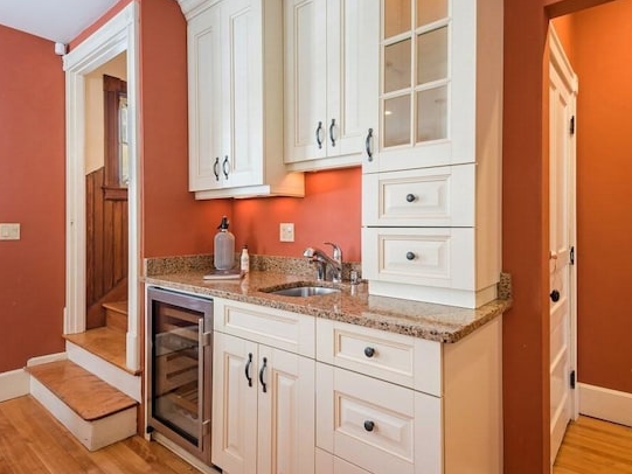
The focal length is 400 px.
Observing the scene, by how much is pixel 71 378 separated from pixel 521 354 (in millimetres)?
2719

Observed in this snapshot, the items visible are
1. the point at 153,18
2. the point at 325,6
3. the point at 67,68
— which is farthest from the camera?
the point at 67,68

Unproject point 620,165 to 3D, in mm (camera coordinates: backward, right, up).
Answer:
(-2353, 1804, 427)

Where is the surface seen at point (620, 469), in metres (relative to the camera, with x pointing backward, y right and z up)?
(-1.96, 1.49, -1.13)

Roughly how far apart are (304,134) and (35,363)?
2610mm

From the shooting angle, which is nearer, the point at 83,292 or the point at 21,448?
the point at 21,448

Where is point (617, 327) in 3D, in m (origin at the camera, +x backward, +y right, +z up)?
(-2.38, 1.79, -0.54)

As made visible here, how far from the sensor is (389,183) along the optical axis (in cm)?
154

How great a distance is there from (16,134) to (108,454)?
2267 mm

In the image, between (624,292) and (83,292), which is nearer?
(624,292)

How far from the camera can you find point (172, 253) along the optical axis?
2437 mm

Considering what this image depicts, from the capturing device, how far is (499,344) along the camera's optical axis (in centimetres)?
160

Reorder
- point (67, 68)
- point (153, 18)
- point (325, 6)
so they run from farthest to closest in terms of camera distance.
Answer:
point (67, 68), point (153, 18), point (325, 6)

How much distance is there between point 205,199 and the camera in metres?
2.56

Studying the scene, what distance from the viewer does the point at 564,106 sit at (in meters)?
2.17

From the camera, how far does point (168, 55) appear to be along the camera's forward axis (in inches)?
94.3

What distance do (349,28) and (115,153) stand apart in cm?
259

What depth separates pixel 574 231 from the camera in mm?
2418

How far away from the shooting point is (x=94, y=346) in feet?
9.15

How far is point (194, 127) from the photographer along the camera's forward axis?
2.47 meters

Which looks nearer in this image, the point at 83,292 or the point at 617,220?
the point at 617,220

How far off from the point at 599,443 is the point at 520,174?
1.68 meters

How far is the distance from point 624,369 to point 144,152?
3100 millimetres
